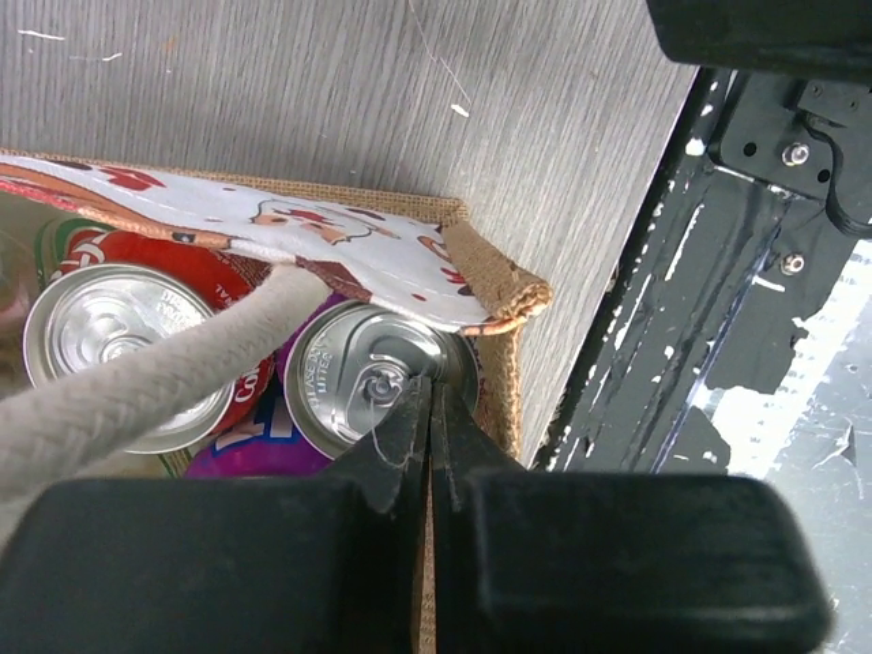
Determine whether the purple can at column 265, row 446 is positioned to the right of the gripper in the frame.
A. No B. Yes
A.
